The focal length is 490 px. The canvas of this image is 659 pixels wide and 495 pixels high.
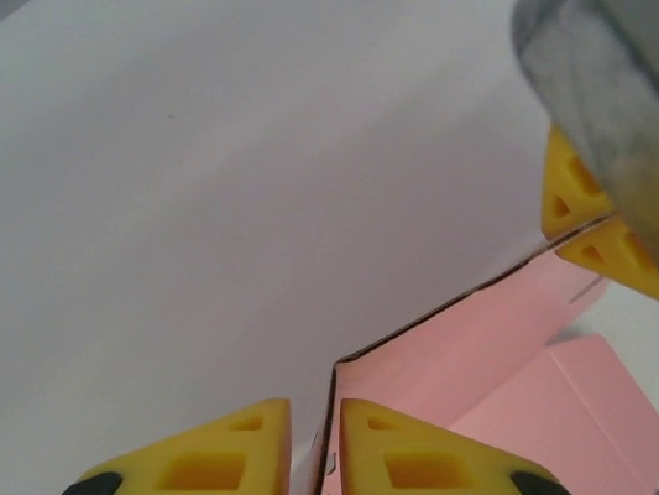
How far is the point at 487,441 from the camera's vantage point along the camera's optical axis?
10.86 inches

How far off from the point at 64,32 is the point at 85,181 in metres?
0.137

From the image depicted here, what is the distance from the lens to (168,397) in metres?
0.287

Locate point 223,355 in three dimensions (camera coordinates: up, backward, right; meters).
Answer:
(-0.066, -0.296, -0.065)

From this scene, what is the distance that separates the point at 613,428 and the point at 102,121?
1.280 ft

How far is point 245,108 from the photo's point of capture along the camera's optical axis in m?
0.354

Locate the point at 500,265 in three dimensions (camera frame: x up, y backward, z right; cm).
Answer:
(-1.2, -31.7, 11.1)

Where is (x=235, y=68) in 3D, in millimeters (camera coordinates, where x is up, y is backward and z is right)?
(136, -365, -72)

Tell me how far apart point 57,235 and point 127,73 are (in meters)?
0.135

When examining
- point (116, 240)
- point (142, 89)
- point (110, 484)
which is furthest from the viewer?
point (142, 89)

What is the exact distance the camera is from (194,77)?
0.363 meters

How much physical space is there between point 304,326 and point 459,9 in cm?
28.0

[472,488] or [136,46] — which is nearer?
[472,488]

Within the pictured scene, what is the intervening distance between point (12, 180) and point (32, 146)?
28 mm

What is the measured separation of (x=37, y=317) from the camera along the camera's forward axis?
0.989 ft

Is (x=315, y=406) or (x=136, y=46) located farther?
(x=136, y=46)

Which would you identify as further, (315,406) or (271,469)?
(315,406)

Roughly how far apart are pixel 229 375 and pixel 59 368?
0.344 feet

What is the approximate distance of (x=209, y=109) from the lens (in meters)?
0.353

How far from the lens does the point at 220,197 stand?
13.01 inches

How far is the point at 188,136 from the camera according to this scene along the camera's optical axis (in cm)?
34.6

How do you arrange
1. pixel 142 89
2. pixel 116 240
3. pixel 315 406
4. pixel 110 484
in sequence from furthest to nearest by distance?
pixel 142 89
pixel 116 240
pixel 315 406
pixel 110 484

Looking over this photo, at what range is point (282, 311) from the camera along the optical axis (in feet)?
1.002
